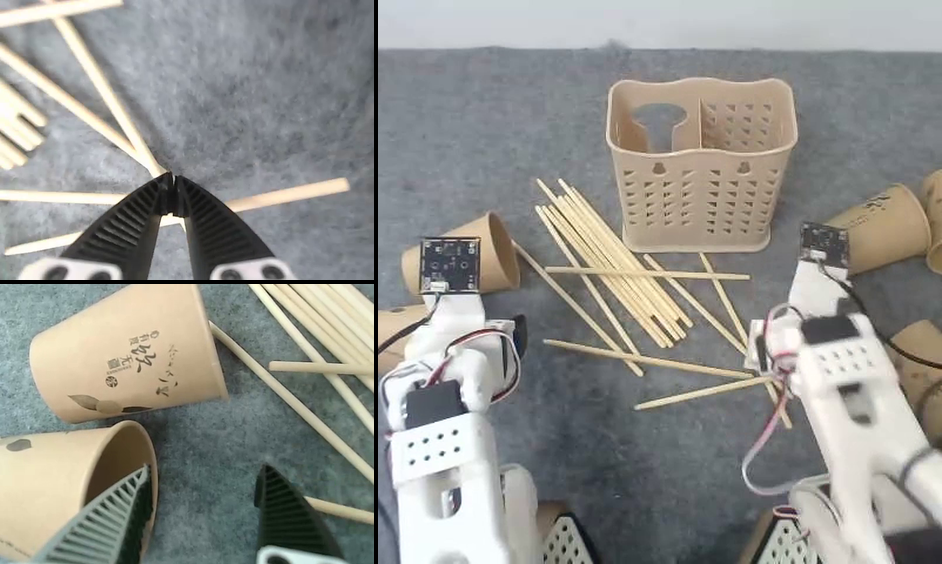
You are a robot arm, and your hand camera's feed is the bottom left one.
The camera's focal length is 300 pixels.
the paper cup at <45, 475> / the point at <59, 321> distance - 12.7 centimetres.
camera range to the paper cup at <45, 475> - 10.9 centimetres.
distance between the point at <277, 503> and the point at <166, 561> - 7.8 centimetres.
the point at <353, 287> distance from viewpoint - 18.0 centimetres.
